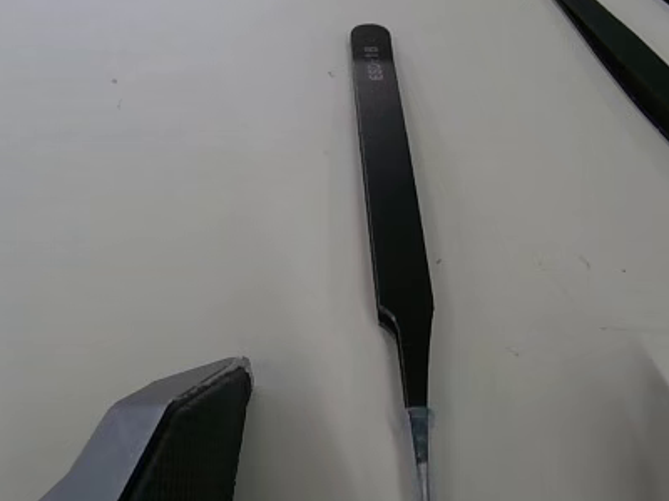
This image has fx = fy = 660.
distance between the point at (576, 371) and the point at (631, 366) (inches): 0.4
the point at (644, 10) compared to the point at (649, 224), nearer: point at (649, 224)
line length the point at (649, 224) to the point at (229, 456) (inches): 3.7
distance from camera to the point at (576, 371) (inches): 4.2
